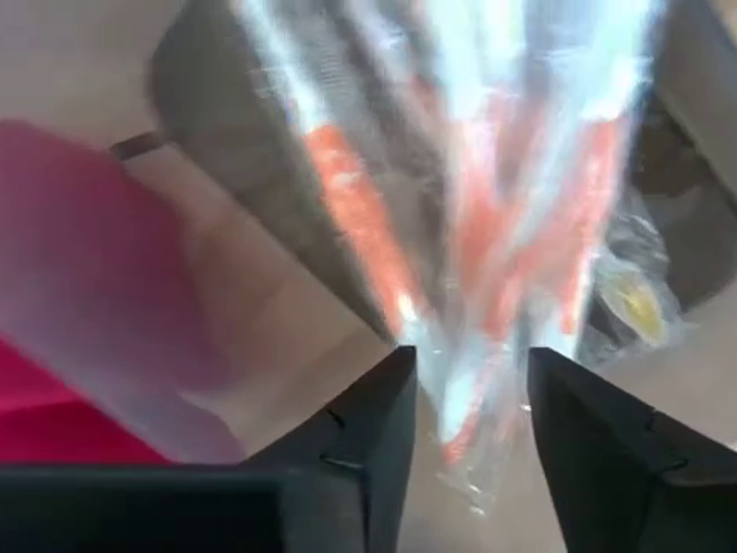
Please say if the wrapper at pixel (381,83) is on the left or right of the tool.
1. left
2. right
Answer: 1
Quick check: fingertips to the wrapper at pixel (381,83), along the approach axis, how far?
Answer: 0.020 metres
